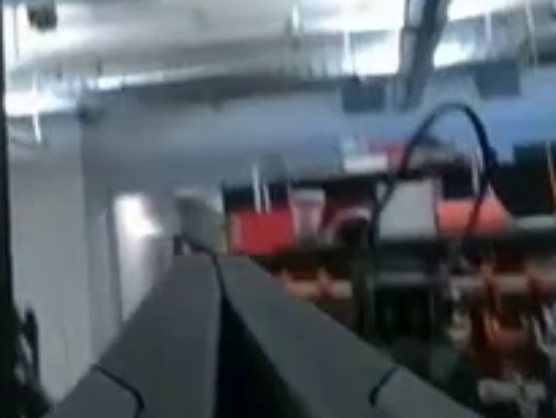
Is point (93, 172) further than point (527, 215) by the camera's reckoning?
Yes

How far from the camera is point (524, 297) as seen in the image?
7.640ft

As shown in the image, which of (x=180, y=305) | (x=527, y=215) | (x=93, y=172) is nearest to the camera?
(x=180, y=305)

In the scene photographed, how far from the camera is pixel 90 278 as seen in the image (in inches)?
204.29

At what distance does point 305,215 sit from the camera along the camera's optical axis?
251.7cm

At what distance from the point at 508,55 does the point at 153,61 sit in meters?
2.02

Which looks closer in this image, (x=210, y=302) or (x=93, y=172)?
(x=210, y=302)

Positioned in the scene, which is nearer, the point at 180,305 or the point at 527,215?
the point at 180,305

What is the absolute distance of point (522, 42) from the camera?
509.3cm

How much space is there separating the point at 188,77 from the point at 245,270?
5.22 m

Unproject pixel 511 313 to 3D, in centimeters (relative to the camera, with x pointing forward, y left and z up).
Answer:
(233.8, -56.2, -25.4)

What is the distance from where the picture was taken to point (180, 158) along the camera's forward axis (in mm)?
5247

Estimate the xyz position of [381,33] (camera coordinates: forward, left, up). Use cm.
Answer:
(522.1, -57.6, 102.5)

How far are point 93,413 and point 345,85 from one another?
5325 millimetres

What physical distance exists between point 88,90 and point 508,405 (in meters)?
4.80

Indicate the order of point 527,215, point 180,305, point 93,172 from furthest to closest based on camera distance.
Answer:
point 93,172 > point 527,215 > point 180,305

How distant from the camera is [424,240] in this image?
2.38 metres

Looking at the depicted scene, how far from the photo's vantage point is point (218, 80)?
529.6 centimetres

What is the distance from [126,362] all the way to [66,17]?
16.932 feet

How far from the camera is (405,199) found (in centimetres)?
243.3

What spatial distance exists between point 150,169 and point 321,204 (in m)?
2.86

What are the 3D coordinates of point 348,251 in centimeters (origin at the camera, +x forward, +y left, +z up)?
(239.2, -17.2, -10.7)

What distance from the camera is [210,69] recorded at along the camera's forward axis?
521.5 cm
